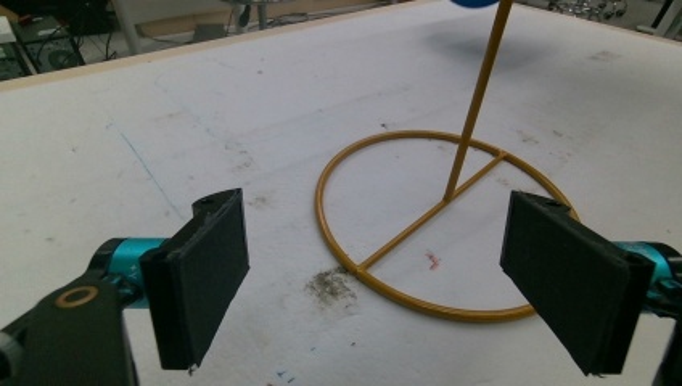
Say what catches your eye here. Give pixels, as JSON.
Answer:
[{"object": "yellow wire stand", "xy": [406, 232]}]

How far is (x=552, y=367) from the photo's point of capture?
14.1 cm

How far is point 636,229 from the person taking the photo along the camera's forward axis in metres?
0.205

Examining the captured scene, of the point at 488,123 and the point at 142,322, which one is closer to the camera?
the point at 142,322

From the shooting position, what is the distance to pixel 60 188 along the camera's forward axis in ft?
0.685

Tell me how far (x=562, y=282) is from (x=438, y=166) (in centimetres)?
17.4

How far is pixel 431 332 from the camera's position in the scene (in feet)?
0.494

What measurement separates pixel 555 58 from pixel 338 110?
31.1 cm

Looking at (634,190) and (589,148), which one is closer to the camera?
(634,190)

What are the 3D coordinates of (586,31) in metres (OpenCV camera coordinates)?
(0.379, -0.247, 0.530)

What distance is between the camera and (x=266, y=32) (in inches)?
18.14

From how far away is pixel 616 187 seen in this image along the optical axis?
23.5 centimetres

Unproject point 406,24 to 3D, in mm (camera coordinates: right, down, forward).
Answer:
(99, -247, 512)

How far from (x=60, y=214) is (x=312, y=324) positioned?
157 millimetres

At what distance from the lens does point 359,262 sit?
177 millimetres

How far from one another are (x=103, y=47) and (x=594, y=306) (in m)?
2.501

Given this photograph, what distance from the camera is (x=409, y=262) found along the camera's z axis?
17.8cm

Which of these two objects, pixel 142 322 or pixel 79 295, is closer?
pixel 79 295
